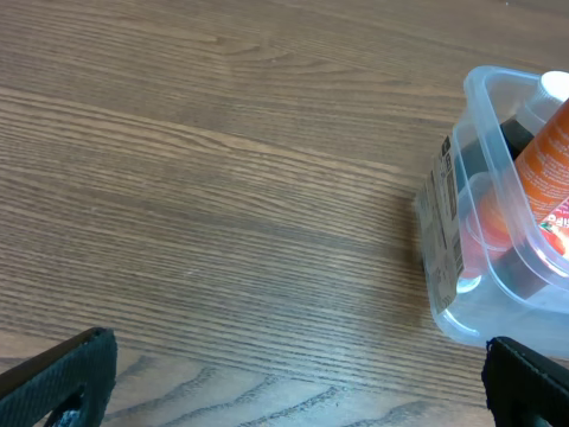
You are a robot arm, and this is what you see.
The estimated depth of the pale cap at (560, 85) from the camera is 17.3 centimetres.
From the viewpoint of this photo, the spot at pixel (209, 355) is 19.3 centimetres away.
The camera is separated from the spot at pixel (26, 82) by 28.2 centimetres.
The spot at pixel (250, 203) sits 25.1 centimetres from the camera.
The real-world distance between the spot at pixel (195, 24) and the spot at pixel (542, 324) is approximately 35.9 centimetres.
The scene depth at the spot at pixel (542, 324) is 19.4 centimetres.
The image puts the spot at pixel (353, 386) at a depth of 19.4 centimetres.
From the lens, the spot at pixel (195, 24) is about 35.9 centimetres away.
